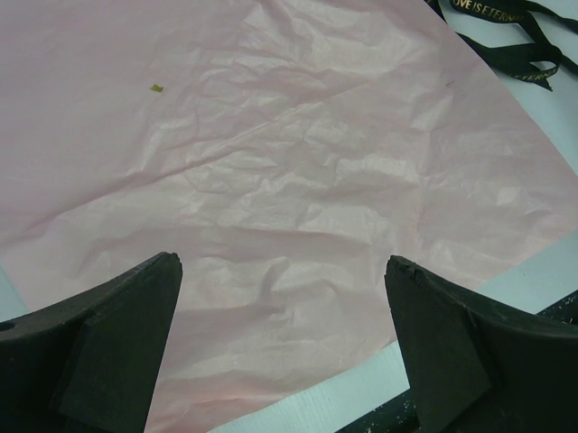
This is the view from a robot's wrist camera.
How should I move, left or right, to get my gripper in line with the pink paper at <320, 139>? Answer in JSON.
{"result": "right"}
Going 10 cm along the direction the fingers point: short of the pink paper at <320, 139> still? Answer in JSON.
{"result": true}
